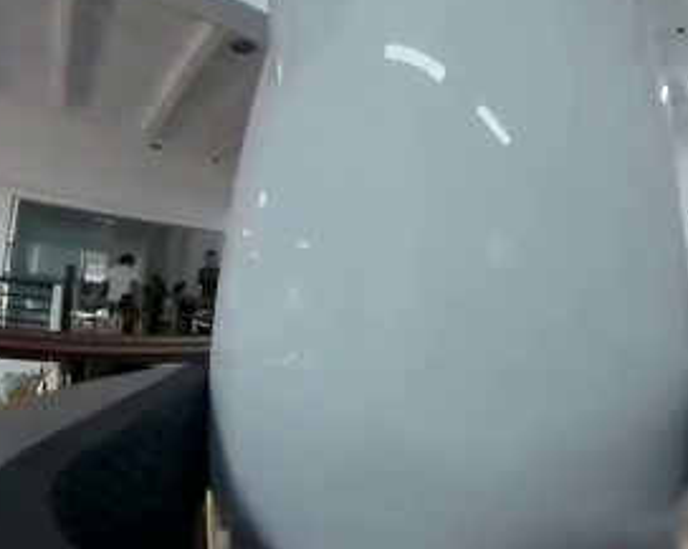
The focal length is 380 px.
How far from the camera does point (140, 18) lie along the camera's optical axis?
3456 mm

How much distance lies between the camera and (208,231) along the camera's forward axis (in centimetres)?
678.4

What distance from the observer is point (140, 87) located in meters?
4.818

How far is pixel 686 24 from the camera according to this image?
1.978 m

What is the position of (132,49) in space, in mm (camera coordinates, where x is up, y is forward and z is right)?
(2494, 4001, -2676)

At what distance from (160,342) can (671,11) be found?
4094mm

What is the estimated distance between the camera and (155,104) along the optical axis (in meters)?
5.261

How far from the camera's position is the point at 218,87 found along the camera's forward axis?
4.642 meters

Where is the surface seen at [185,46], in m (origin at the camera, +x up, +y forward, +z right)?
(2.481, 3.929, -1.953)

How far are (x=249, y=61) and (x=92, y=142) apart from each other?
3.132 m

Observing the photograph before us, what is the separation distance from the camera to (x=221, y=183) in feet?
22.454

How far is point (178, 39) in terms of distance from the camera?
12.455 ft
